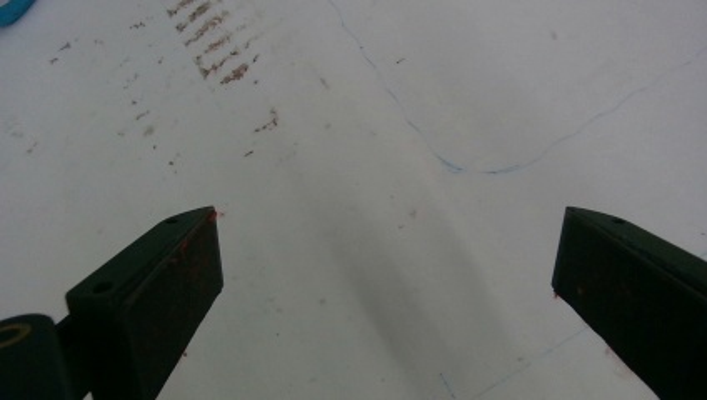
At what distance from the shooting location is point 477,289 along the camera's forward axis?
0.609ft

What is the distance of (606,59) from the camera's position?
0.616ft

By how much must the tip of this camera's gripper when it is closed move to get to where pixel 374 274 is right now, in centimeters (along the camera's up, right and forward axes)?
(-3.3, 0.3, 8.3)

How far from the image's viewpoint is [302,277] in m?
0.200

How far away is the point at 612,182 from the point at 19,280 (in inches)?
13.82

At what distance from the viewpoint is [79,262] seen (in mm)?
225

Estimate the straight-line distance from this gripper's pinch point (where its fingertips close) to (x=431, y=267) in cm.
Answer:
9.0

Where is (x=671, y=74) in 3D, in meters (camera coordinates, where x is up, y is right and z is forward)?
(0.063, 0.160, 0.181)

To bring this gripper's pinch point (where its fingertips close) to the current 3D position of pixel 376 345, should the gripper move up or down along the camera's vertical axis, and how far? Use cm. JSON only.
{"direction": "down", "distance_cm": 7.1}

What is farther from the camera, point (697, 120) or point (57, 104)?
point (57, 104)

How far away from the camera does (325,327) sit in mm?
196

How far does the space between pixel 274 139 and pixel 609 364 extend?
206mm

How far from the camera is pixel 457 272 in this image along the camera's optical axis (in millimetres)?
189

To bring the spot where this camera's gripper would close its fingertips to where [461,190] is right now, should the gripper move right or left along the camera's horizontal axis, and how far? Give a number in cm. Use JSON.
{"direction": "right", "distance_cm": 4.9}

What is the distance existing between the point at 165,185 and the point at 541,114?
218 mm

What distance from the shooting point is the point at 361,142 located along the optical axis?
202 millimetres

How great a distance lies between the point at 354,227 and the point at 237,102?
0.340 ft

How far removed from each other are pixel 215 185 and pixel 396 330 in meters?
0.131

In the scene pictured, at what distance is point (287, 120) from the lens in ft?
0.692

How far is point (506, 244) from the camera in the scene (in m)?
0.186

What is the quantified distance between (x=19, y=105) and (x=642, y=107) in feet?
1.248

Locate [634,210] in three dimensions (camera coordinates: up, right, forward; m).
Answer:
(-0.005, 0.138, 0.177)

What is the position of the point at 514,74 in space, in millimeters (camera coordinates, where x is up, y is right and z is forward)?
(68, 87, 194)
